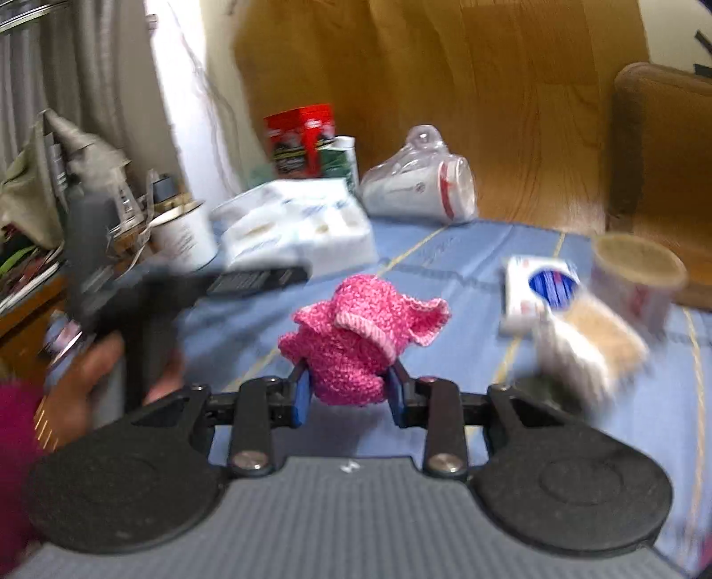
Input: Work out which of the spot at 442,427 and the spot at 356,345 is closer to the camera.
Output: Between the spot at 356,345 and the spot at 442,427, the nearer to the camera turns out to be the spot at 442,427.
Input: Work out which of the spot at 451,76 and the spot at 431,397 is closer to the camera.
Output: Between the spot at 431,397 and the spot at 451,76, the nearer to the camera turns out to be the spot at 431,397.
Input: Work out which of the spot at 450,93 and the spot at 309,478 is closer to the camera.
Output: Between the spot at 309,478 and the spot at 450,93, the nearer to the camera turns out to be the spot at 309,478.
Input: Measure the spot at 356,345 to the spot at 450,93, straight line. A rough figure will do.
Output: The real-world distance between the spot at 356,345 and the spot at 450,93 is approximately 47 centimeters.
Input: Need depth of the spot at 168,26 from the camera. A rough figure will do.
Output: The spot at 168,26 lies at roughly 56 centimeters from the camera.
